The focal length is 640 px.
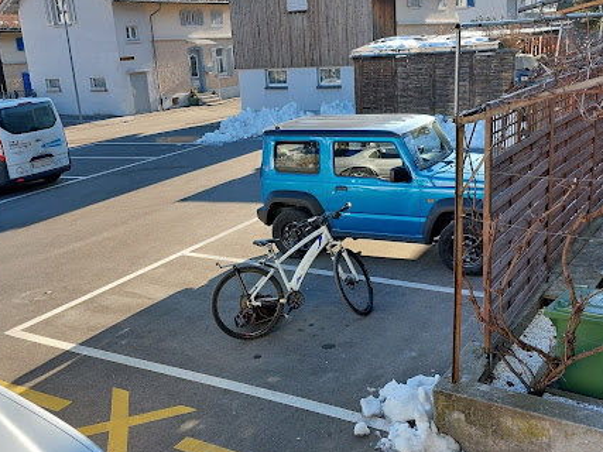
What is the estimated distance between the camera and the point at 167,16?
3451 cm

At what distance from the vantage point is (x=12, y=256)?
10.8 metres

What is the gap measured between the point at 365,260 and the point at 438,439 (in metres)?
4.59

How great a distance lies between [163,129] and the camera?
2682 cm

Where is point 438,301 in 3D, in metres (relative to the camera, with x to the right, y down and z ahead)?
(1.62, 0.90, 7.58)

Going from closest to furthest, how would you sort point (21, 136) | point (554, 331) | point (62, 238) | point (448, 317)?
point (554, 331)
point (448, 317)
point (62, 238)
point (21, 136)

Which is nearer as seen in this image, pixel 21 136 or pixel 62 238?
pixel 62 238

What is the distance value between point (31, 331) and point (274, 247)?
132 inches

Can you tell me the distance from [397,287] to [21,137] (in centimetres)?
1092

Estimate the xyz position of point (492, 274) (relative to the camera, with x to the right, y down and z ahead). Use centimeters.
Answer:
(154, 40, 518)

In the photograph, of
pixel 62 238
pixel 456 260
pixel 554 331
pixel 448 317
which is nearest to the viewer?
pixel 456 260

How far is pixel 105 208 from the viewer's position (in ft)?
45.4

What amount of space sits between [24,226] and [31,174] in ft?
10.2

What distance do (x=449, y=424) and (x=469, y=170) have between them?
4276mm

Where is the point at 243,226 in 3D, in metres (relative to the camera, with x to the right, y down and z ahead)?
(-1.03, 0.01, 11.44)

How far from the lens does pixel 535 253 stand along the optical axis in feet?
20.9

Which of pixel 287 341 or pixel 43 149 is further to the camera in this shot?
pixel 43 149

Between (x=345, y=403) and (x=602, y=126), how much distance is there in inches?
227

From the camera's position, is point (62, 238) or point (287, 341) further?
point (62, 238)

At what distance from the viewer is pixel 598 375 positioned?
16.0 feet

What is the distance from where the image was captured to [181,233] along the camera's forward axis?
11.3 m

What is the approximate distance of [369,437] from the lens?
5.09m

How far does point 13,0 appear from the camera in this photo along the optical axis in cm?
3357
